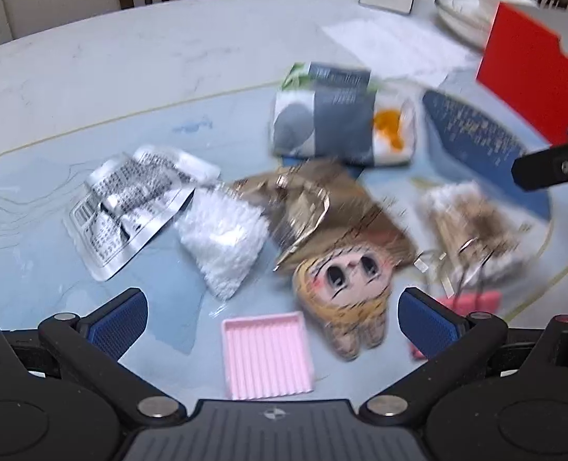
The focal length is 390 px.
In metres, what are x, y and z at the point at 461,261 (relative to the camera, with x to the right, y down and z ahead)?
(0.111, 0.021, 0.228)

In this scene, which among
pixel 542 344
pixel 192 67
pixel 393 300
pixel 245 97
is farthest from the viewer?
pixel 192 67

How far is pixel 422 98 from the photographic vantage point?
371 mm

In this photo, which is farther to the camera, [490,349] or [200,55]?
[200,55]

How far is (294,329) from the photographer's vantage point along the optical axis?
0.208 metres

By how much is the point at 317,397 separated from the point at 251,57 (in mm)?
355

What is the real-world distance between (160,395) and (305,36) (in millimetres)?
472

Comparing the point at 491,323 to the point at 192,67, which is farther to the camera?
the point at 192,67

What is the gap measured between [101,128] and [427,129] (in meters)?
0.296

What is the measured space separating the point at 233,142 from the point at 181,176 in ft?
0.201

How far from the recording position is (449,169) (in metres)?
0.303

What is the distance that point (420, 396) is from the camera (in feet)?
0.216

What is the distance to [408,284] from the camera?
232 mm

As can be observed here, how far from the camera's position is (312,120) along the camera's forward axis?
0.275 m

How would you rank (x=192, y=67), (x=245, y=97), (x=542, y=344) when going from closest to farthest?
(x=542, y=344) < (x=245, y=97) < (x=192, y=67)

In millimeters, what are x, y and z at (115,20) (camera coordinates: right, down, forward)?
(-248, -306, 477)

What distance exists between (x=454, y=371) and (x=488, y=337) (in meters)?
0.019

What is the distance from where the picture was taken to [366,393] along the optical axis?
18.8cm

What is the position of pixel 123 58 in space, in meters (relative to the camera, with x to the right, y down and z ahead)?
(-0.188, -0.199, 0.398)

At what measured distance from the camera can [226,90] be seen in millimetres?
356

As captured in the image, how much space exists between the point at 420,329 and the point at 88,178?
22.6 centimetres

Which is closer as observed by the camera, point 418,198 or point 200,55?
point 418,198

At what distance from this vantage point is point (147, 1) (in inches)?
39.32
